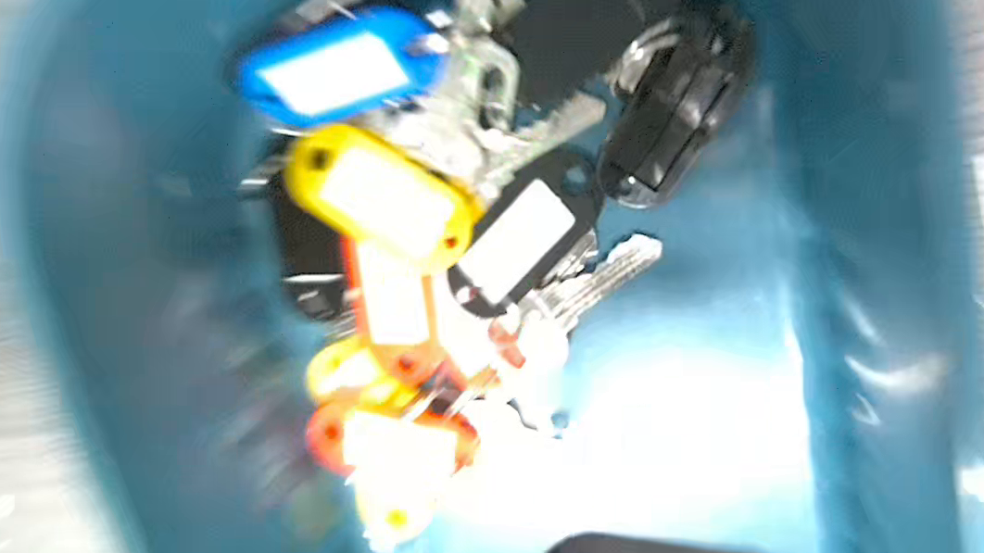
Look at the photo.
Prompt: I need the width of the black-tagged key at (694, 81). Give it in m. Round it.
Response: It measures about 0.02 m.

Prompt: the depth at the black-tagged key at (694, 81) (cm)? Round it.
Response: The depth is 14 cm.

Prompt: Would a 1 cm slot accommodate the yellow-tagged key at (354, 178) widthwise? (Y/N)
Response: N

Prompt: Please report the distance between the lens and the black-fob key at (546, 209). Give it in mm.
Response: The black-fob key at (546, 209) sits about 151 mm away.

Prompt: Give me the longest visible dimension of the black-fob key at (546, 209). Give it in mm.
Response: Maybe 46 mm.

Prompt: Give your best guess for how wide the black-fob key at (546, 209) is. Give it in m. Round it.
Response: The black-fob key at (546, 209): about 0.02 m.

